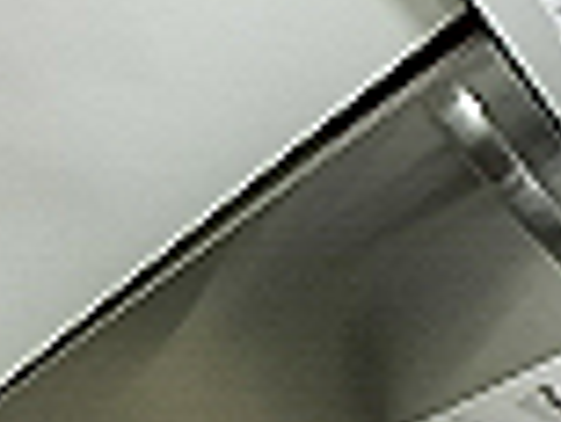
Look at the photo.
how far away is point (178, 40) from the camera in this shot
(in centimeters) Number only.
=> 47.0
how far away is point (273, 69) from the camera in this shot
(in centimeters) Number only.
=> 49.9
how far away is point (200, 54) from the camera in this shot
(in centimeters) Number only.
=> 48.0
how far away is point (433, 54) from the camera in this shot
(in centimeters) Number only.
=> 50.7
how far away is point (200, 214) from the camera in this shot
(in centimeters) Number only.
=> 60.0
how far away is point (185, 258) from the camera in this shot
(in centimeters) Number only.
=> 62.8
